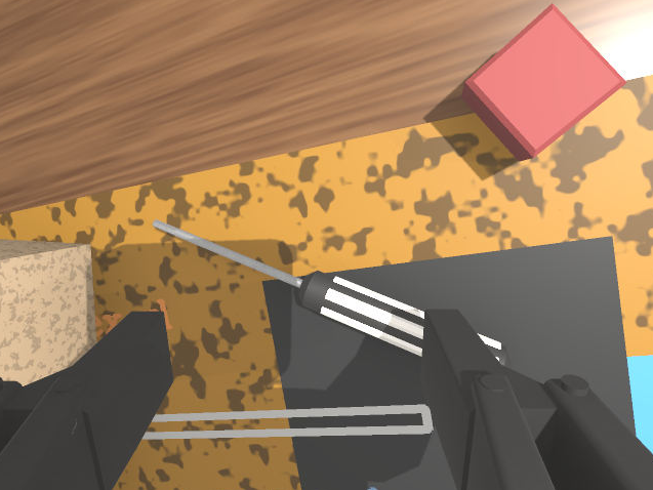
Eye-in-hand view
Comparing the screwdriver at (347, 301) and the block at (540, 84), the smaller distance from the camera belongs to the block.
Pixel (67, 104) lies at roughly 17.8 cm from the camera.
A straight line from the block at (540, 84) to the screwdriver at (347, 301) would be 8.3 cm long.
